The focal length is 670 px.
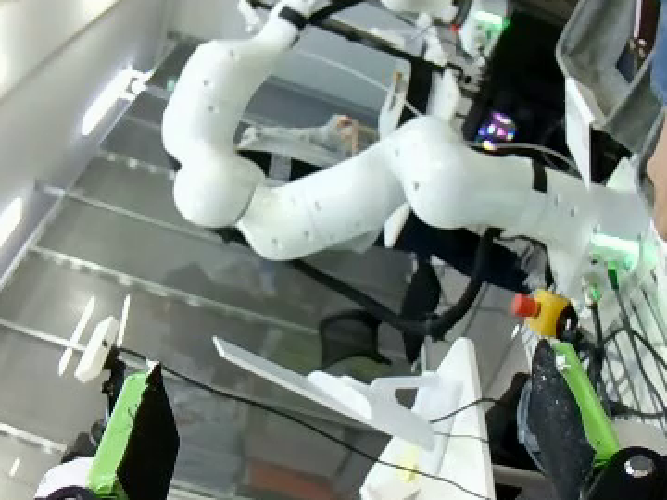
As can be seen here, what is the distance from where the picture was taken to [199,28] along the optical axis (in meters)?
5.88

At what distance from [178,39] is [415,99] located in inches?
168.95

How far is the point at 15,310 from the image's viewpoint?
10.803 feet

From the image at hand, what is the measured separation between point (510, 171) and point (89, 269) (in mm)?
3211

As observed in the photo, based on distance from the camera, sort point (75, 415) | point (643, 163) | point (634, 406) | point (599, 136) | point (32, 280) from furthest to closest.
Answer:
1. point (32, 280)
2. point (75, 415)
3. point (634, 406)
4. point (599, 136)
5. point (643, 163)

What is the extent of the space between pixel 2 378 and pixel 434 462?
244.9 cm

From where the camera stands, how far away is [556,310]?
3.686 ft

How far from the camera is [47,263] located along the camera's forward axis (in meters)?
3.61

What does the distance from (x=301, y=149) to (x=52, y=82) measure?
1759mm

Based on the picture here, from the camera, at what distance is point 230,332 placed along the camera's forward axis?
12.335 ft

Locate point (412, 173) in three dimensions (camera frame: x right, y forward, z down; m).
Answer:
(0.108, 0.920, -0.105)

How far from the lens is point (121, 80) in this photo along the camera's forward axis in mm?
4886

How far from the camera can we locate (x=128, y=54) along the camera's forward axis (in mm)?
4891

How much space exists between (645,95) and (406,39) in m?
1.78

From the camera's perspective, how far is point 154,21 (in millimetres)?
5248

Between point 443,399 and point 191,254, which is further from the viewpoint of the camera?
point 191,254

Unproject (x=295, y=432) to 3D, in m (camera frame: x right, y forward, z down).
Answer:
(-0.204, 3.591, 0.994)

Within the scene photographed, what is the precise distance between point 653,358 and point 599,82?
0.39 meters

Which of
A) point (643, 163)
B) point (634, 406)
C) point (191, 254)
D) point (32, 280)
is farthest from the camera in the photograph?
point (191, 254)

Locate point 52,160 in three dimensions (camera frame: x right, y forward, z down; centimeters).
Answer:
(-176.0, 396.8, -55.1)

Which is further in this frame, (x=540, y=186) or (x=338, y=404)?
(x=338, y=404)

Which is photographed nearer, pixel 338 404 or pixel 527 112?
pixel 338 404

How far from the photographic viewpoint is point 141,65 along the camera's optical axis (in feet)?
17.45
